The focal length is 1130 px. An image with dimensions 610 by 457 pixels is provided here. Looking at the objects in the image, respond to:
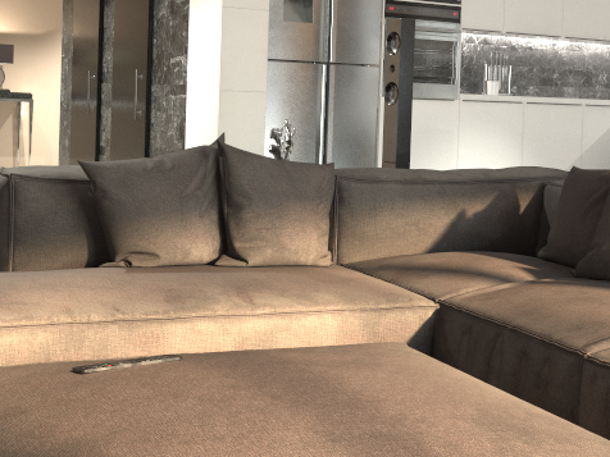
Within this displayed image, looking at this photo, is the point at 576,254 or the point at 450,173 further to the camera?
the point at 450,173

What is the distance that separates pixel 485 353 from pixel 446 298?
31 centimetres

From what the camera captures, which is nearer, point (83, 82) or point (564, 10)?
point (564, 10)

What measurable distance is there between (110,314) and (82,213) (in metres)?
0.70

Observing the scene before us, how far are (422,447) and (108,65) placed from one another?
26.2 feet

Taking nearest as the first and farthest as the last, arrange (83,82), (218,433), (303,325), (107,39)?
(218,433), (303,325), (107,39), (83,82)

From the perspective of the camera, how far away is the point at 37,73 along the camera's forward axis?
13.0 meters

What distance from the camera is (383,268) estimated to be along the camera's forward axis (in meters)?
3.64

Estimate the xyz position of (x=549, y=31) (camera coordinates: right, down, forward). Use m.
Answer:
(1.88, -1.52, 8.56)

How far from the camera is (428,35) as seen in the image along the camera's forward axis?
761 centimetres

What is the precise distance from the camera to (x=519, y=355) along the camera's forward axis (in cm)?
279

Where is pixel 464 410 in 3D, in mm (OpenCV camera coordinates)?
(268, 304, 1923)

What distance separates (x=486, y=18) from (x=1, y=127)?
6700 millimetres

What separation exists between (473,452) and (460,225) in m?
2.25

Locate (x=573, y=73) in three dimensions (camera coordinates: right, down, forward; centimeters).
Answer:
(222, -128, 920)

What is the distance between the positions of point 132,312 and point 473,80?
6.20 meters

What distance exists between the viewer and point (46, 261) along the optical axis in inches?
135

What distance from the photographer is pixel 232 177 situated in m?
3.43

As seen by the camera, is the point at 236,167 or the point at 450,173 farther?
the point at 450,173

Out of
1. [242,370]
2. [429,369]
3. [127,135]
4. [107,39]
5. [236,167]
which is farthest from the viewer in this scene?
[107,39]

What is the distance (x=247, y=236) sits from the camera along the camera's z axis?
3.40m

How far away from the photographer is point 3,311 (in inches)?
109

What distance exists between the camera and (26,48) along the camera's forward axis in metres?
12.9
